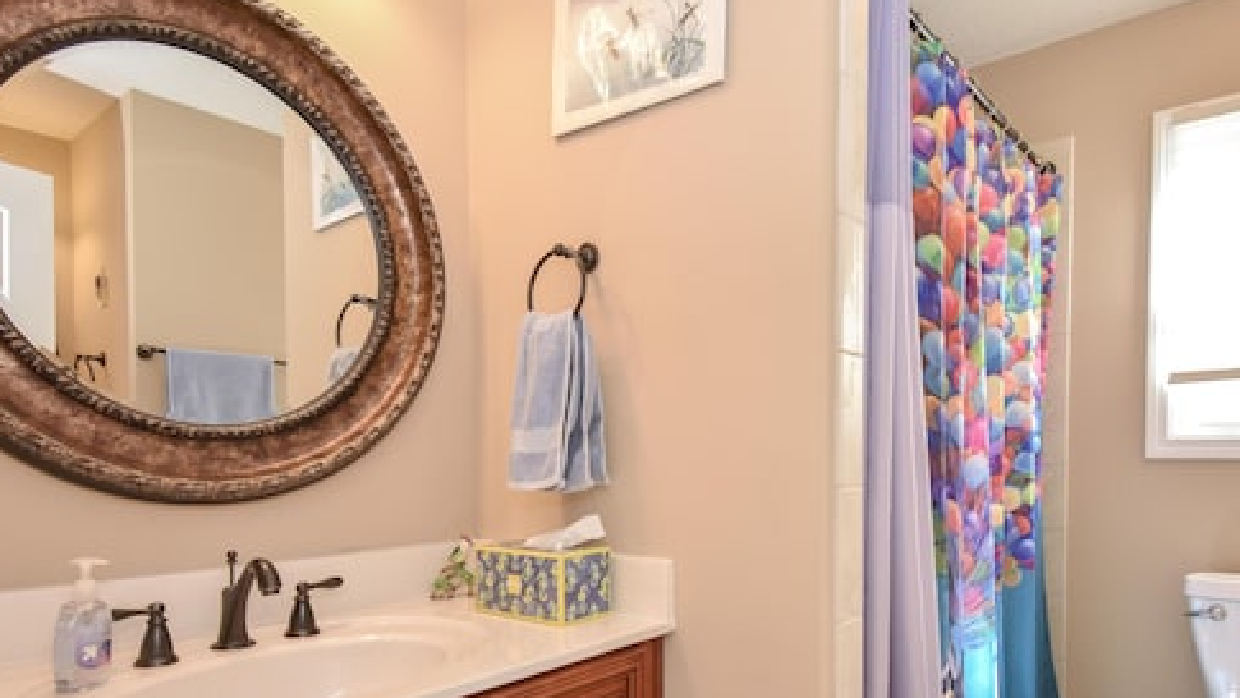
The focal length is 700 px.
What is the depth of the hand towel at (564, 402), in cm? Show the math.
Edge pixels: (561, 312), (560, 493)
Actual size ≈ 33.8 cm
Apparent size = √((561 − 560)² + (493 − 312)²) = 181 px
Distance = focal length × actual size ÷ apparent size = 700 × 33.8 ÷ 181 = 130.7 cm
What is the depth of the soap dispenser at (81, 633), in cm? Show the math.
Edge pixels: (82, 557), (81, 690)
Actual size ≈ 17.5 cm
Apparent size = √((82 − 81)² + (690 − 557)²) = 133 px
Distance = focal length × actual size ÷ apparent size = 700 × 17.5 ÷ 133 = 92.1 cm
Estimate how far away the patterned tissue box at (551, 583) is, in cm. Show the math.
Edge pixels: (474, 583), (612, 583)
Actual size ≈ 25.1 cm
Apparent size = 612 − 474 = 138 px
Distance = focal length × actual size ÷ apparent size = 700 × 25.1 ÷ 138 = 127.3 cm
